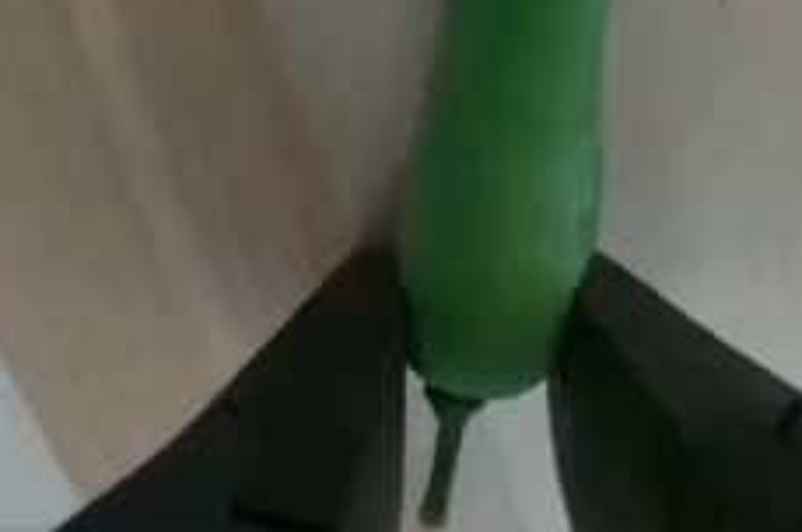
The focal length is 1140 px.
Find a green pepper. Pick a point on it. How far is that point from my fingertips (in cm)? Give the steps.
Where the fingertips would meet: pixel (476, 305), depth ≈ 10.9 cm
Green pepper: pixel (509, 75), depth ≈ 8.8 cm
Forward = object depth - fingertip depth = 8.8 - 10.9 = -2.1 cm
Right of the fingertips ≈ 0.0 cm
Down from the fingertips ≈ -2.1 cm
Straight-line distance = √(forward² + right² + down²) = √((-2.1)² + 0.0² + (-2.1)²) = 3.0 cm
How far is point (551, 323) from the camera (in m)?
0.093
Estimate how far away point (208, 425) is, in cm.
7.1
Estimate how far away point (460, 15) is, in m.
0.089
